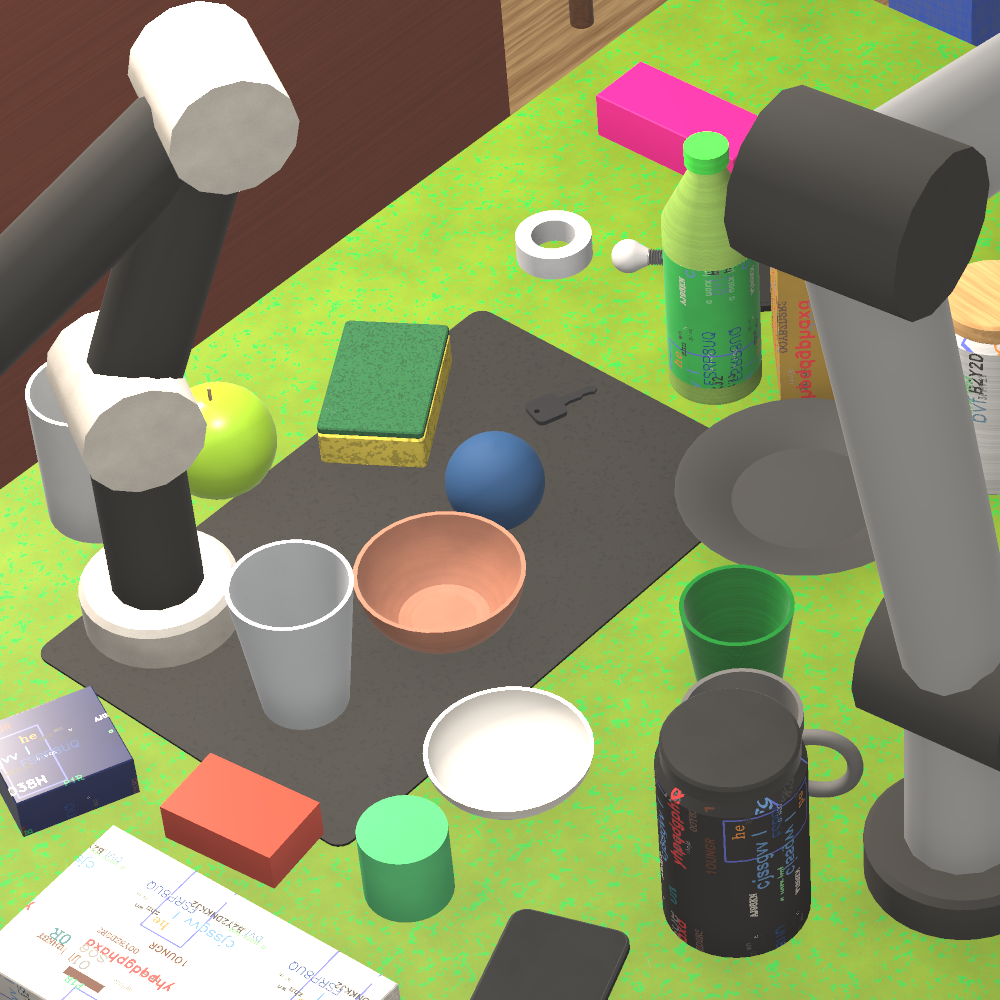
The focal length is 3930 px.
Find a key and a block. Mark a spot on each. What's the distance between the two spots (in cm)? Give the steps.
Key: pixel (554, 405), depth: about 270.4 cm
Block: pixel (666, 116), depth: about 287.9 cm
Offset across the image: about 23.2 cm
Depth offset = 287.9 - 270.4 = 17.5 cm
Distance = sqrt(offset across the image^2 + depth offset^2) = sqrt(23.2^2 + 17.5^2) = 29.1 cm
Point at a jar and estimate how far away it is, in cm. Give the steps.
Location: (733, 823)
Edge pixels: (727, 689), (738, 957)
Size in the image = sqrt((738 - 727)^2 + (957 - 689)^2) = 268 px
Actual size: about 16.5 cm
Depth = focal length * actual size / size in the image = 3930 * 16.5 / 268 = 242.0 cm
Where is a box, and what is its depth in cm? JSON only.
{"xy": [62, 761], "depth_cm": 245.4}
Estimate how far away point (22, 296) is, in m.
2.356
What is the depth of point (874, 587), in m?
2.561
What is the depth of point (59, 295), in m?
2.360
